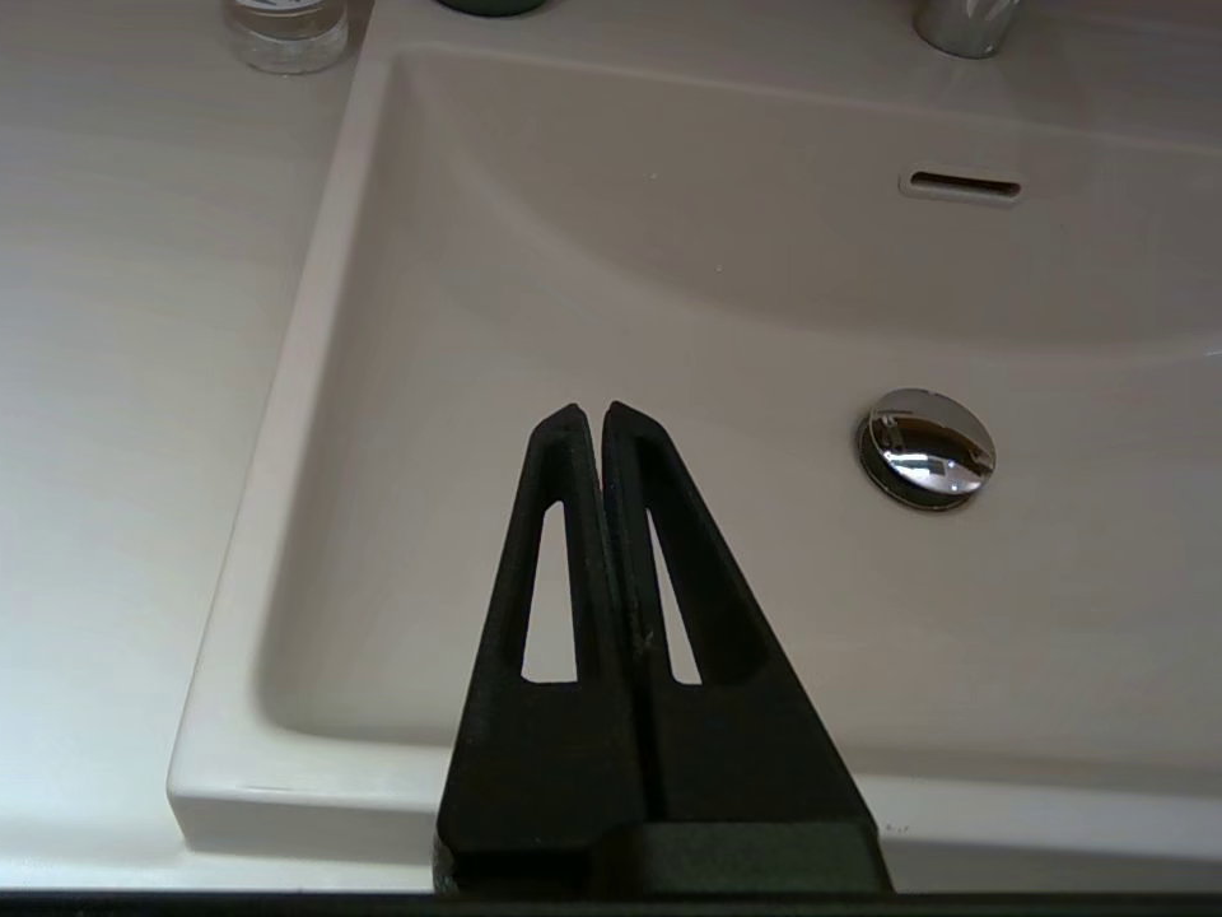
**In photo terms, if a rope tied to the chrome drain plug is pulled leftwards, does the chrome drain plug move away from the centre or toward the centre?**
toward the centre

**Suppose a sheet of paper hides the photo's right half. Would most of the chrome drain plug be hidden?**
yes

